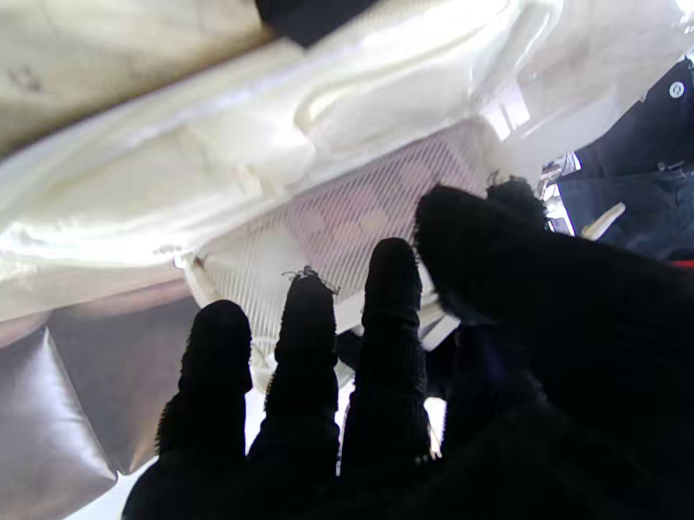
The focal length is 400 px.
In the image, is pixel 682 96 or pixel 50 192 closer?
pixel 50 192

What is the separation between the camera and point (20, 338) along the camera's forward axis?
1.477ft

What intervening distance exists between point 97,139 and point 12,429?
44.4 centimetres

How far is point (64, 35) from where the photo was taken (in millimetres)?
91

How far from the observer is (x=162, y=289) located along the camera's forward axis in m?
0.627

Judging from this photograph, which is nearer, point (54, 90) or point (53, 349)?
point (54, 90)

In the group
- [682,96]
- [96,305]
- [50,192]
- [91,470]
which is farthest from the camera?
[682,96]

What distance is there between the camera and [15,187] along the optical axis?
0.126 metres

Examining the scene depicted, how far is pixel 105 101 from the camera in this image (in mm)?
120

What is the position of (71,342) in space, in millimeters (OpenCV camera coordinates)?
(-338, 102, 490)

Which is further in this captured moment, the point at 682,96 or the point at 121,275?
the point at 682,96

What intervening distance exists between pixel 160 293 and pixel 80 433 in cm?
22.3

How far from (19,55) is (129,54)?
2.3 centimetres

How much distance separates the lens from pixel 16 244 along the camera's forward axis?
147 millimetres

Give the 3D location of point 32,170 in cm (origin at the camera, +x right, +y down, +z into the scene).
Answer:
(-9.7, -2.8, 12.2)

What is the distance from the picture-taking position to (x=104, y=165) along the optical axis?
0.136 meters

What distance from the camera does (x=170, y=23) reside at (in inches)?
3.89

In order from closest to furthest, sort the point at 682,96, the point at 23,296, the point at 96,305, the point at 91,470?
the point at 23,296
the point at 91,470
the point at 96,305
the point at 682,96

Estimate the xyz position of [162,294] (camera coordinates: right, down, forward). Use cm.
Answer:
(-28.8, 5.3, 62.3)

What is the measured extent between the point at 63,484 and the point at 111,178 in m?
0.433

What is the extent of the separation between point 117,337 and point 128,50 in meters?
0.528

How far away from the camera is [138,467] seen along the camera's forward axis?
48.1 centimetres

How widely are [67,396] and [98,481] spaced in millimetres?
101
